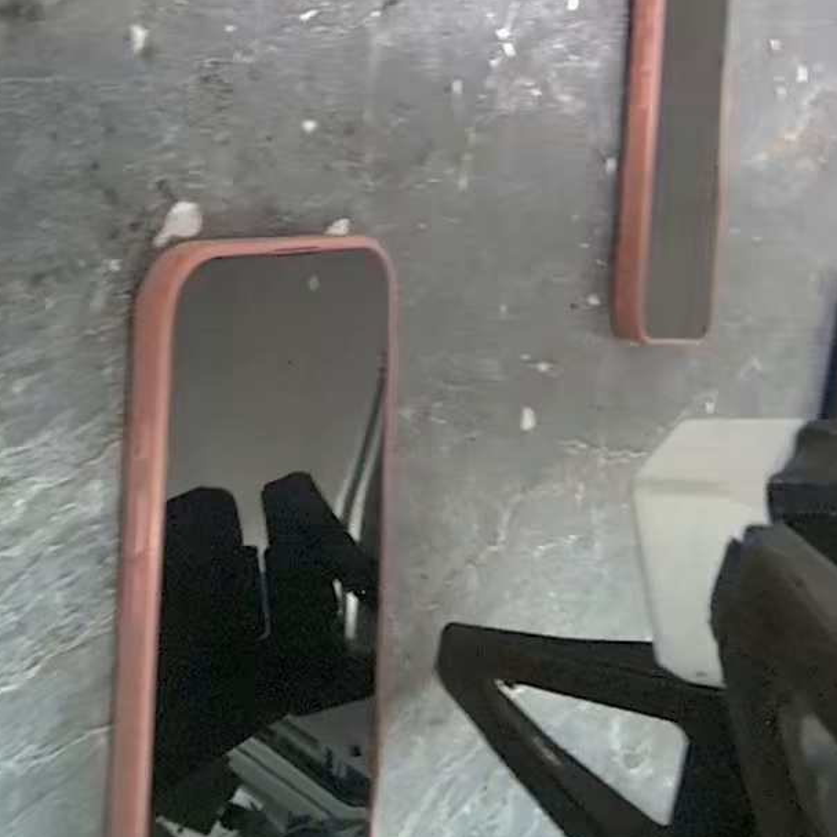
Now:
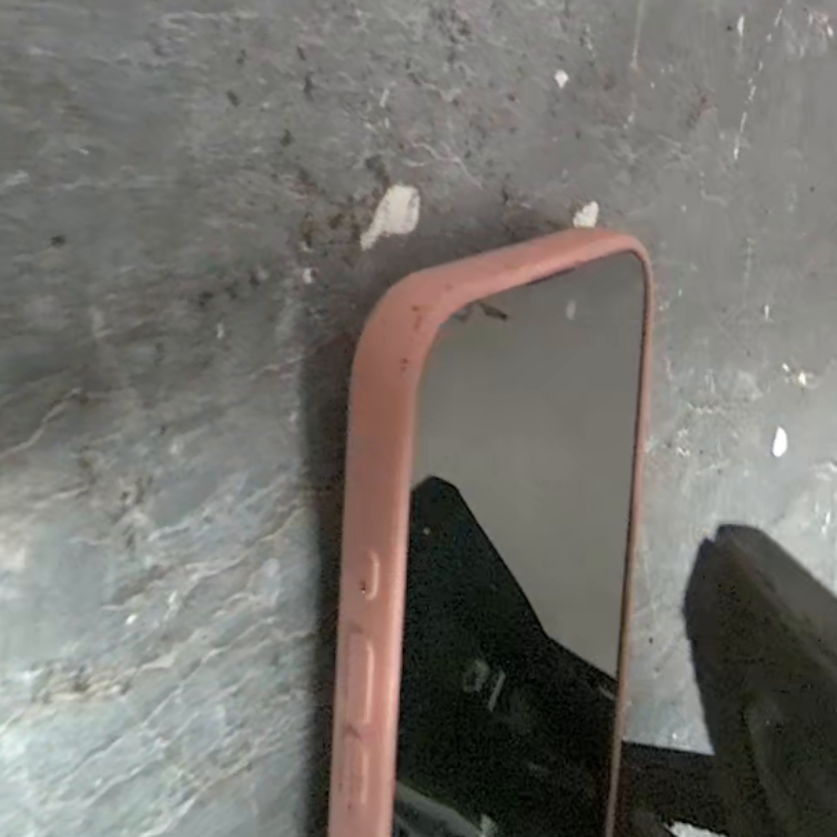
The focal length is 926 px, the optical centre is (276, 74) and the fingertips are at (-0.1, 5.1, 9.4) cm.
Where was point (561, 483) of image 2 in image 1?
[314, 434]
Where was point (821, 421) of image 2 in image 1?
[565, 404]
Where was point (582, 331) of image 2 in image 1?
[330, 309]
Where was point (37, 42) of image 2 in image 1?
out of view
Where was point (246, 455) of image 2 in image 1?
[71, 397]
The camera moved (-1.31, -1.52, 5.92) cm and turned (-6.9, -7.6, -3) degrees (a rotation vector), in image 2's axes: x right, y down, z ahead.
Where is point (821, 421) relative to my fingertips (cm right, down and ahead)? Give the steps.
Match in image 1: (565, 404)
Lens distortion: small
Without the rotation = (565, 404) rotated by (6.9, 7.6, 3) degrees = (677, 314)
Parallax in x = 677 - 821 = -144 px
Pixels from centre = 677 - 276 = 401 px
Depth = (focal length × move right - pixels from centre × move ahead) / parallax = (926 × (-1.31) - 401 × 5.92) / (-144) = (-1213.06 - 2373.92) / (-144) = -3586.98 / (-144) = 24.9 cm
Right of the camera ≈ 14.7 cm
Down from the camera ≈ 8.7 cm
From the fingertips = (right, down, depth) - fingertips = (14.7, 8.7, 24.9) - (-0.1, 5.1, 9.4) = (14.8, 3.6, 15.5) cm
Between the fingers? no
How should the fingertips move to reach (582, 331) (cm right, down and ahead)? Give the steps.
Match in image 1: (330, 309)
Lens distortion: small
Without the rotation = (330, 309) rotated by (6.9, 7.6, 3) degrees = (443, 202)
Parallax in x = 443 - 582 = -139 px
Pixels from centre = 443 - 276 = 167 px
Depth = (focal length × move right - pixels from centre × move ahead) / parallax = (926 × (-1.31) - 167 × 5.92) / (-139) = (-1213.06 - 988.64) / (-139) = -2201.7 / (-139) = 15.8 cm
Right of the camera ≈ 5.2 cm
Down from the camera ≈ 4.1 cm
From the fingertips = (right, down, depth) - fingertips = (5.2, 4.1, 15.8) - (-0.1, 5.1, 9.4) = (5.3, -1.0, 6.4) cm
Between the fingers? no
